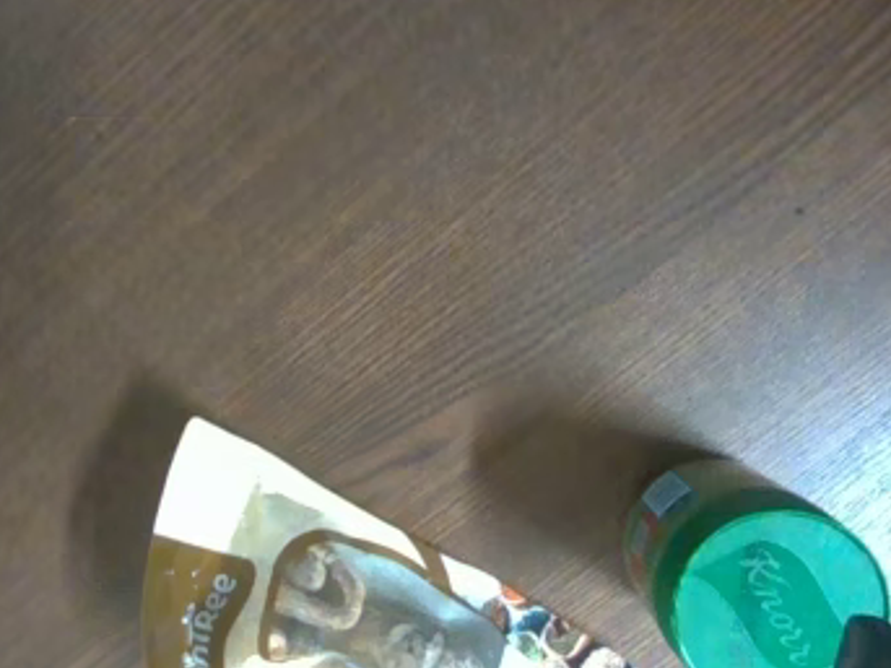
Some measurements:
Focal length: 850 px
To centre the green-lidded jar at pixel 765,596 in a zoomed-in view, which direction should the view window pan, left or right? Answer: Right.
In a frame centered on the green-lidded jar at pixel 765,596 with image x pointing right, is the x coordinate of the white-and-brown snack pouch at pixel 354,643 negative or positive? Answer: Negative.
